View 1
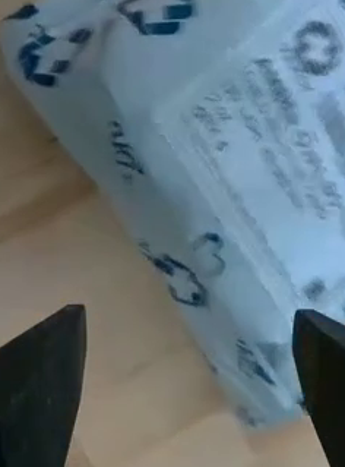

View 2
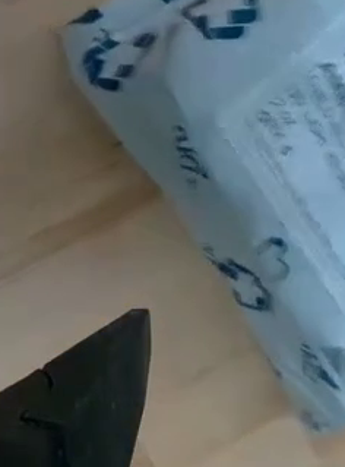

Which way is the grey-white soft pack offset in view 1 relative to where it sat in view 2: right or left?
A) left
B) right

A) left

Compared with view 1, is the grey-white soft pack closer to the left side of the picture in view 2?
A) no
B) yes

A) no

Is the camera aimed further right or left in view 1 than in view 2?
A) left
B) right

B) right

